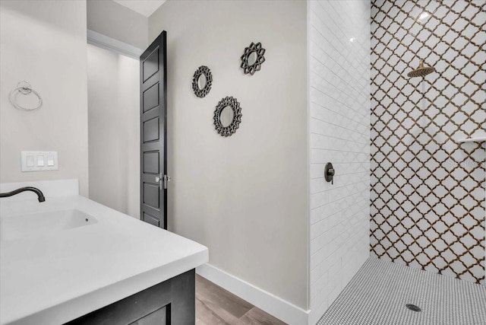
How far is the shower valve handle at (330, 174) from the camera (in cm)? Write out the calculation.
Opposite edges: (330, 162), (327, 182)
True span ~ 14.0 cm
Span in pixels = sqrt((330 - 327)**2 + (182 - 162)**2) = 20 px
Focal length ~ 240 px
Depth = focal length * true span / span in pixels = 240 * 14.0 / 20 = 168.0 cm
